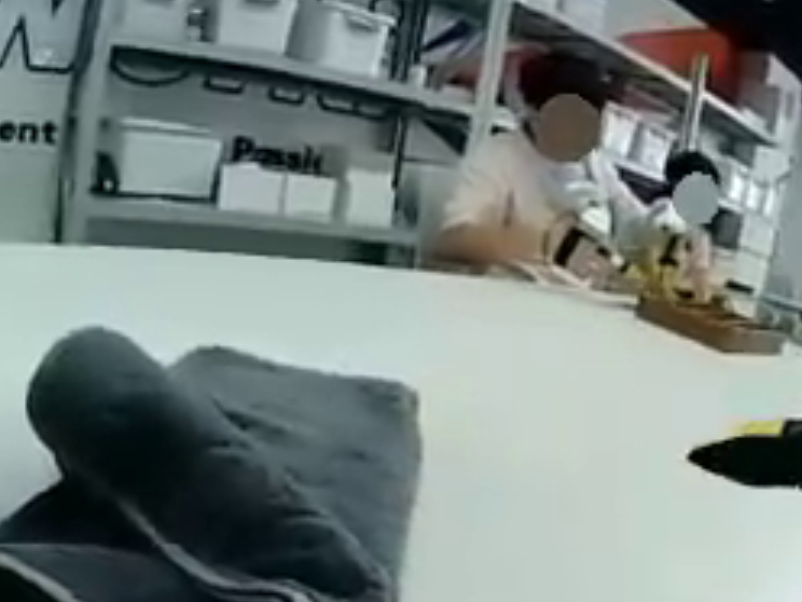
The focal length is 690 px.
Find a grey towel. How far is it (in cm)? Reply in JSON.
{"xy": [221, 525], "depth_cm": 28.8}
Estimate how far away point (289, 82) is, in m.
2.54
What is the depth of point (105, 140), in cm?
225.3
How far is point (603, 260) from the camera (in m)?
1.65
